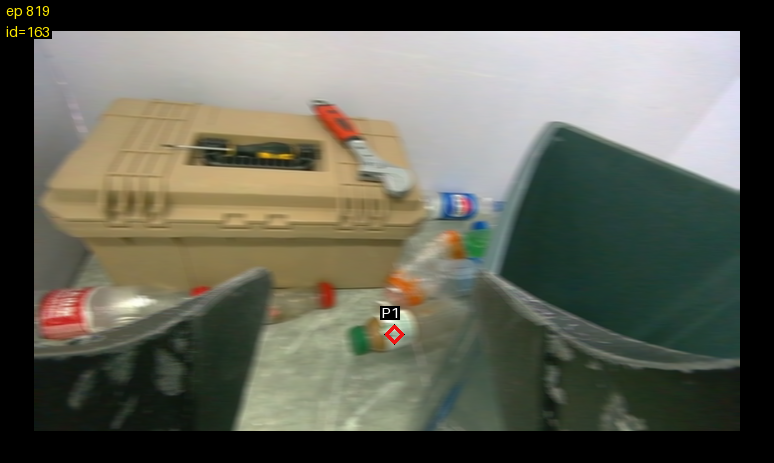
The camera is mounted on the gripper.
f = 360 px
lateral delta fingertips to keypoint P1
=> right: 1.6 cm
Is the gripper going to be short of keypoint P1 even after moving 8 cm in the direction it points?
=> yep
